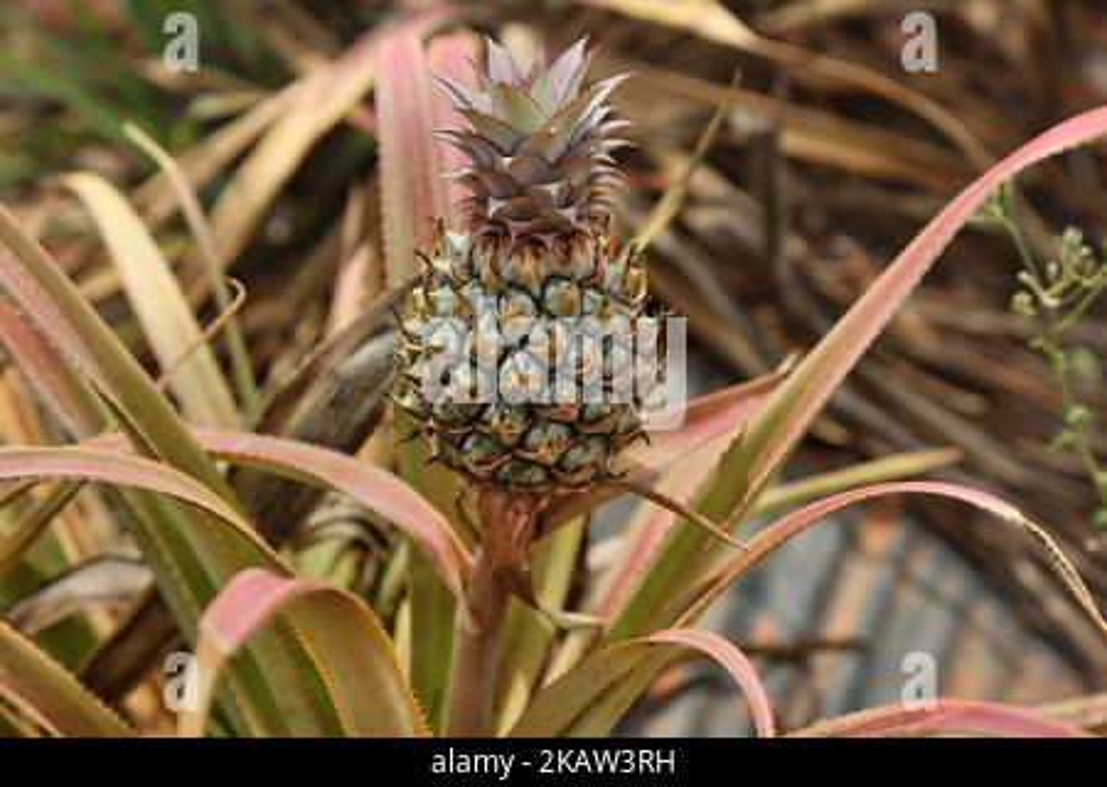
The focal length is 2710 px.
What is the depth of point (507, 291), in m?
1.12
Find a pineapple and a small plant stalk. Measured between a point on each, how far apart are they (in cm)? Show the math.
Pineapple: pixel (527, 288), depth ~ 111.7 cm
Small plant stalk: pixel (488, 608), depth ~ 123.0 cm
Offset across the image ~ 14.2 cm
Depth offset = 123.0 - 111.7 = 11.3 cm
Distance = sqrt(offset across the image**2 + depth offset**2) = sqrt(14.2**2 + 11.3**2) = 18.1 cm
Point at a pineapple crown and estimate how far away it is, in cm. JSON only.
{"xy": [535, 146], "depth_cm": 111.3}
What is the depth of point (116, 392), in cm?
123.3
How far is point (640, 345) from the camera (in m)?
1.13
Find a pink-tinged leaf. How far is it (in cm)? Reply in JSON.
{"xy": [343, 483], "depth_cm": 120.7}
